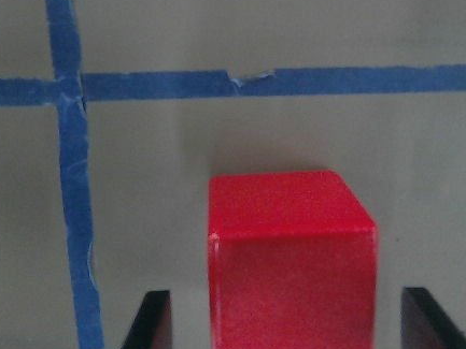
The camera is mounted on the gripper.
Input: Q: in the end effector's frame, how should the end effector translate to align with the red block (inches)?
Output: right by 0.1, up by 1.1
